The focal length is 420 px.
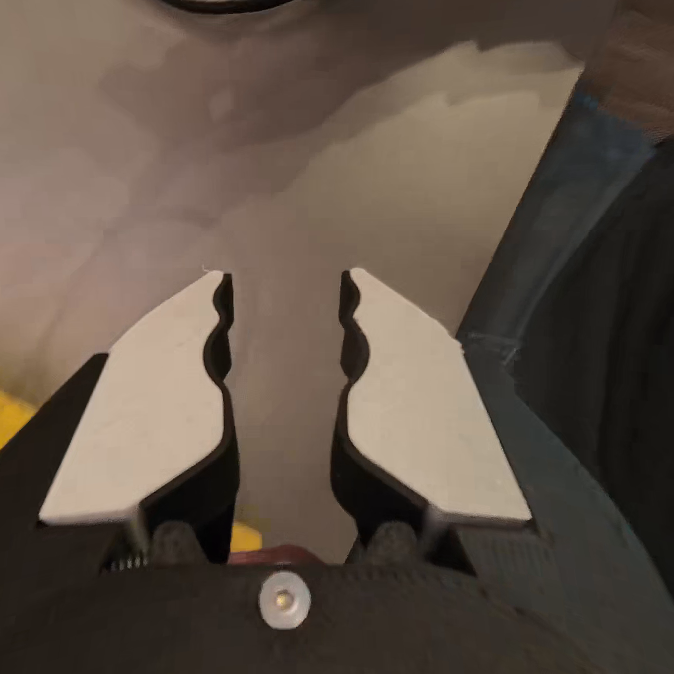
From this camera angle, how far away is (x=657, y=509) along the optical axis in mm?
222

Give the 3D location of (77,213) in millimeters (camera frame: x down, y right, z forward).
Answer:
(-82, -172, 251)

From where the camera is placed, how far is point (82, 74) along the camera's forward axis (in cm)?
25.4

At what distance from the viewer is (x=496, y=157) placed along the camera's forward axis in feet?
0.910

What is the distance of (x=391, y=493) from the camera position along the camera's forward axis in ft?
0.225

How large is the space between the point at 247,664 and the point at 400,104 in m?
0.300

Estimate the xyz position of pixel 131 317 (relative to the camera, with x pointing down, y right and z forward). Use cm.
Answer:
(-1.4, -13.2, 25.3)

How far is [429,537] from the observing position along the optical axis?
6.7cm

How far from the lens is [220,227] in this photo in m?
0.260

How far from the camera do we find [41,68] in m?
0.252

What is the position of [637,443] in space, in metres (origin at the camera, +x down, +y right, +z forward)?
(0.050, 0.144, 0.229)

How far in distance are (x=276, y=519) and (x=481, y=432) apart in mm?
210

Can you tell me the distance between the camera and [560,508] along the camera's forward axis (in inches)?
2.72

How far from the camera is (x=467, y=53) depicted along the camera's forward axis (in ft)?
0.914

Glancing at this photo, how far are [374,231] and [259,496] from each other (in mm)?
179
